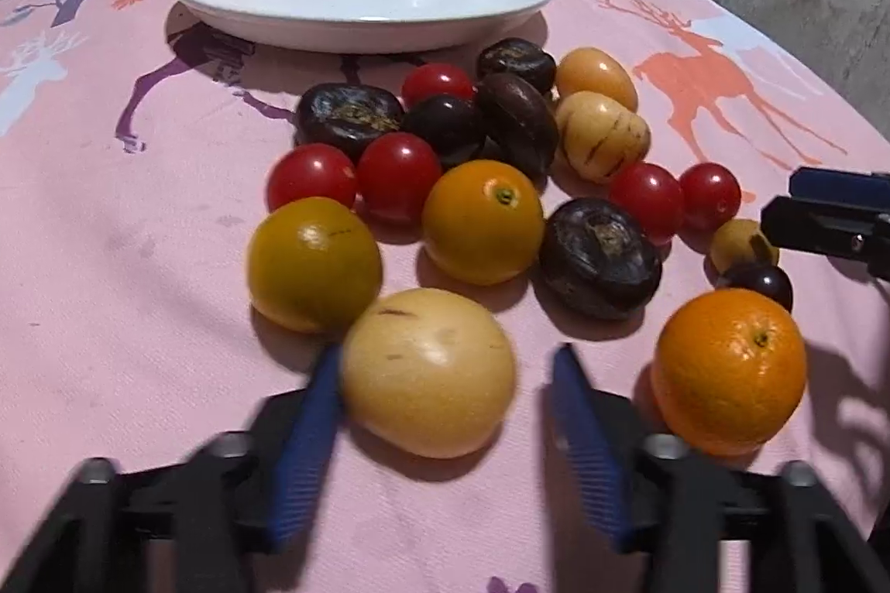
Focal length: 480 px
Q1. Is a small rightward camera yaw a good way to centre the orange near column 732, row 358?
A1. yes

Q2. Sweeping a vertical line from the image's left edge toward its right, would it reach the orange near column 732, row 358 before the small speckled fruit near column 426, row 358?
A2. no

